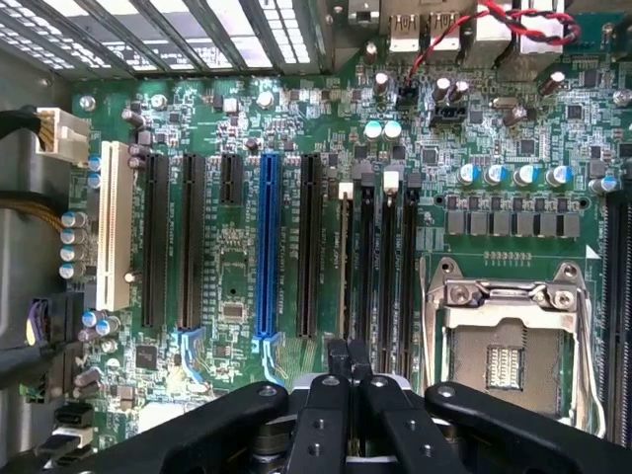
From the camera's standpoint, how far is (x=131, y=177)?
8.01 inches

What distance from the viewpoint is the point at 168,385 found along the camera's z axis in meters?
0.205

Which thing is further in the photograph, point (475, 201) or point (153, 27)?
point (475, 201)

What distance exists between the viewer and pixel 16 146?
7.48 inches

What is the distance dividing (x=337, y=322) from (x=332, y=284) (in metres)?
0.019

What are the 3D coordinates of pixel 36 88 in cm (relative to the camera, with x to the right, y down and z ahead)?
(-14.4, -7.9, 19.8)

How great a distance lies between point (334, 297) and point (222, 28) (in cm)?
13.1

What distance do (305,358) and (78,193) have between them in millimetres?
152

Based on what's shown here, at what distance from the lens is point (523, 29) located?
152 mm

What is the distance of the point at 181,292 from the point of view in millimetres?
195

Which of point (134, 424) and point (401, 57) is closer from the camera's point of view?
point (401, 57)

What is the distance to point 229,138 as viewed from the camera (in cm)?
20.2

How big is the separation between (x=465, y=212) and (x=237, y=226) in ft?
0.372

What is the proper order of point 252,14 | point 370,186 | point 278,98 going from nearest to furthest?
point 252,14 → point 370,186 → point 278,98

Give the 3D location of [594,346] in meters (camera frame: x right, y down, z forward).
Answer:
(0.131, 0.049, 0.179)

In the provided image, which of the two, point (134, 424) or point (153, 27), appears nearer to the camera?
point (153, 27)

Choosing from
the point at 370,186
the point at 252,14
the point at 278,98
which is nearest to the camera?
the point at 252,14

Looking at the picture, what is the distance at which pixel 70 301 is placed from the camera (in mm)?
199

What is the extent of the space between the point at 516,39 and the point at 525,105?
0.117ft

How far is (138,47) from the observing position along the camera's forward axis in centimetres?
17.8

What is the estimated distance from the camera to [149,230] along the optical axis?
19.8 cm

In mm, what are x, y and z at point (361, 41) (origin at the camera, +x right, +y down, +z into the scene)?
(23, -100, 193)

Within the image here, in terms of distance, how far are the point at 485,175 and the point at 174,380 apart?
0.189 m
